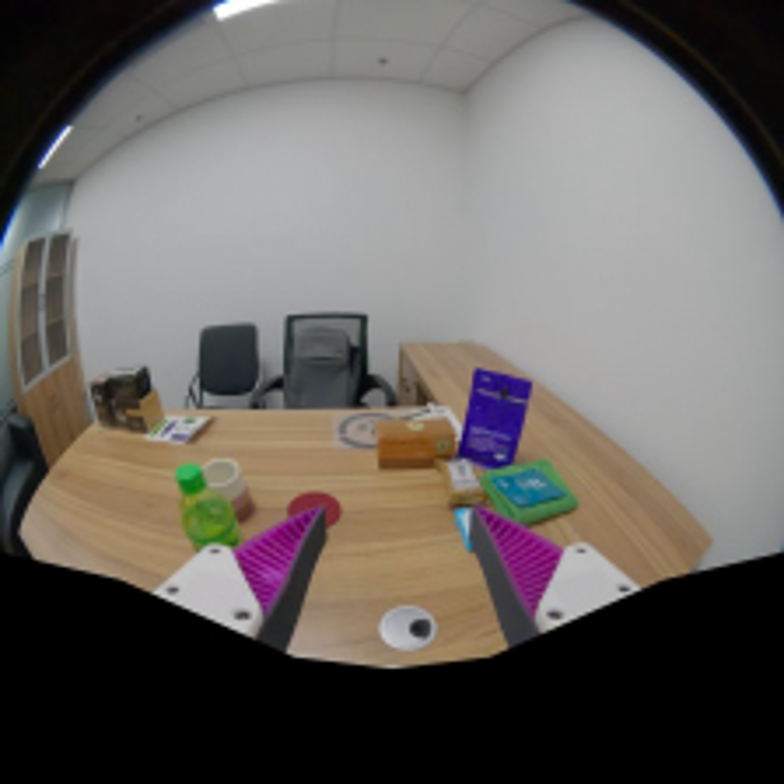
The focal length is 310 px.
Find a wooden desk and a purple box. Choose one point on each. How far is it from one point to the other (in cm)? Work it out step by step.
Wooden desk: pixel (351, 579), depth: about 35.0 cm
Purple box: pixel (498, 414), depth: about 57.2 cm
Difference across the image: about 33.1 cm
Depth difference = 57.2 - 35.0 = 22.2 cm
Distance = sqrt(difference across the image^2 + depth difference^2) = sqrt(33.1^2 + 22.2^2) = 39.9 cm
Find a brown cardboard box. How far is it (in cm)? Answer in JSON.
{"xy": [414, 442], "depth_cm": 56.6}
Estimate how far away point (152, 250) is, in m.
1.31
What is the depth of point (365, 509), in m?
0.48
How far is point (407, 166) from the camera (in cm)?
142.7
